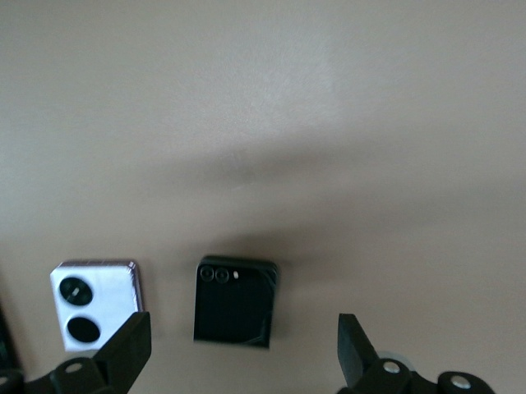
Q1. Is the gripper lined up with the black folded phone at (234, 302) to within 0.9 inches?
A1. nope

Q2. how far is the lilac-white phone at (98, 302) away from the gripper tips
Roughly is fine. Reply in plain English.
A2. Roughly 8 inches.

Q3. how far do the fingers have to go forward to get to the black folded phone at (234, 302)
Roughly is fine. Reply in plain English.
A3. About 5 inches.

